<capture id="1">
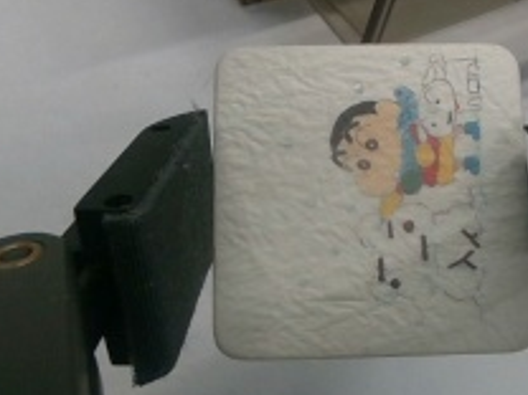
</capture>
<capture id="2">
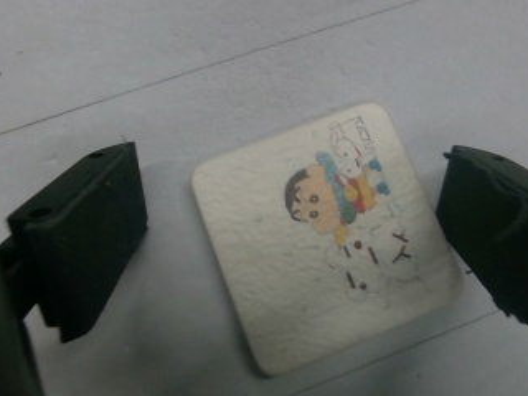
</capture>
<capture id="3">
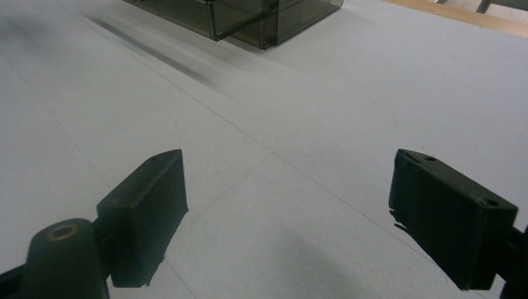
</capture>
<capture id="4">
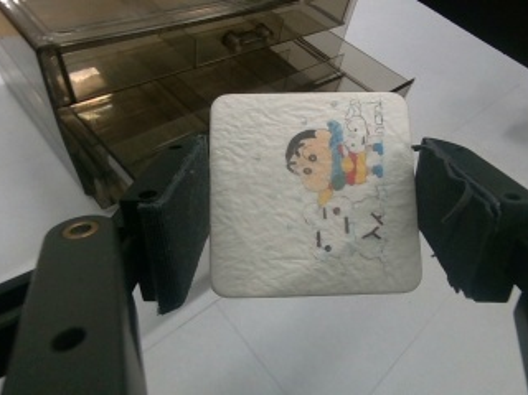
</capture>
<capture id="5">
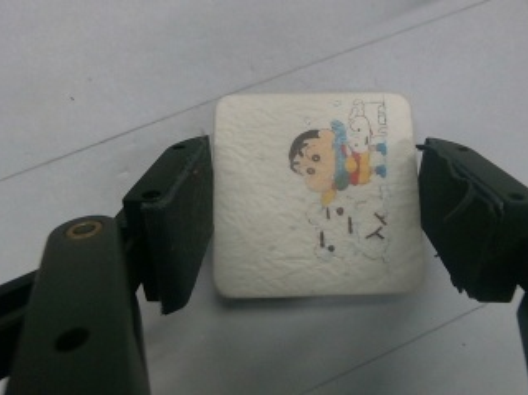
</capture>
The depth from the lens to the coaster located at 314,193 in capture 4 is 10.6 cm.
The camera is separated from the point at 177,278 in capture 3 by 13.7 cm.
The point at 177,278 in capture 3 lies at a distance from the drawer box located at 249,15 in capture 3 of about 21.6 cm.
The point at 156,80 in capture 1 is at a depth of 20.6 cm.
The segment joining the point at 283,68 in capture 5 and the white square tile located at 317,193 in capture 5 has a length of 4.7 cm.
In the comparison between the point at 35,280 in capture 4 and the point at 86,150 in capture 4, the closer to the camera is the point at 35,280 in capture 4.
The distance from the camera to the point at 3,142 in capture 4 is 25.4 cm.
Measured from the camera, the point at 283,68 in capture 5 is 11.7 cm away.
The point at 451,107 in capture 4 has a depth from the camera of 38.5 cm.
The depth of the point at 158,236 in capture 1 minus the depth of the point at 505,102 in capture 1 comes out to -2.4 cm.
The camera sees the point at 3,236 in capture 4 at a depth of 21.3 cm.
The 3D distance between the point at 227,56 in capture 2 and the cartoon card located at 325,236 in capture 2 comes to 5.8 cm.
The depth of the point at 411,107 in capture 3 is 22.1 cm.
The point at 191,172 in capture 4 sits 9.4 cm from the camera.
